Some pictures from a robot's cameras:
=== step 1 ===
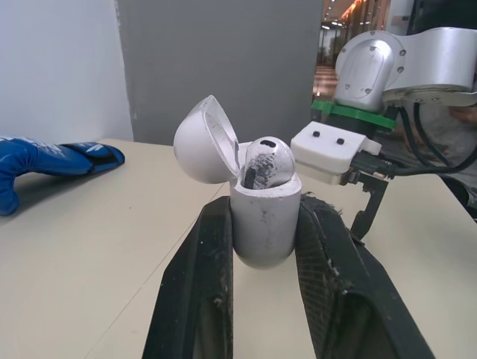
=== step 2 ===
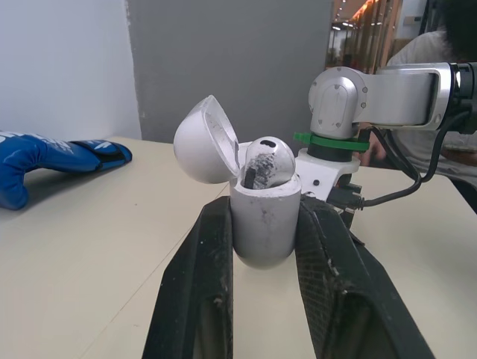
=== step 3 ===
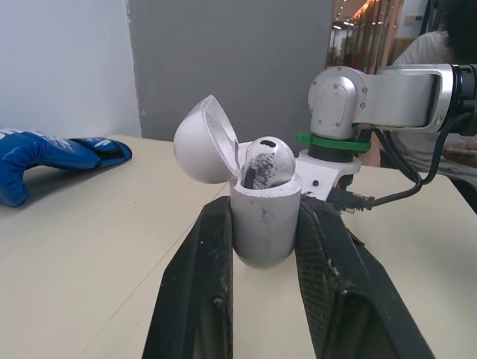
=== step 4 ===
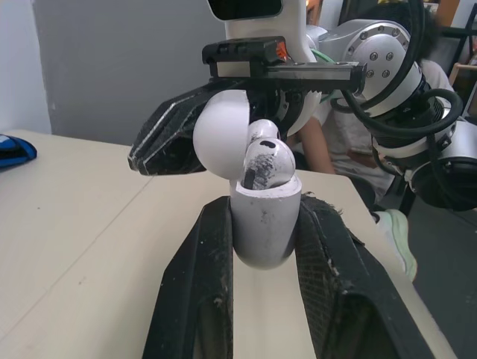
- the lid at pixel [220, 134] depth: 0.08 m
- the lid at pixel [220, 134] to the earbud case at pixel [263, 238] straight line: 0.03 m
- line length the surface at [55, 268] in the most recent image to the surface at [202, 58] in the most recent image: 0.28 m
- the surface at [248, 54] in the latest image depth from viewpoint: 0.14 m
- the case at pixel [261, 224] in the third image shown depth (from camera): 0.08 m
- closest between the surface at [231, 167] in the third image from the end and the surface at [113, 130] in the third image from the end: the surface at [231, 167] in the third image from the end
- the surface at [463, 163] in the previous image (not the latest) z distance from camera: 0.87 m
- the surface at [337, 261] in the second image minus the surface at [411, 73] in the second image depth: -0.18 m
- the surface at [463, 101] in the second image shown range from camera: 0.24 m
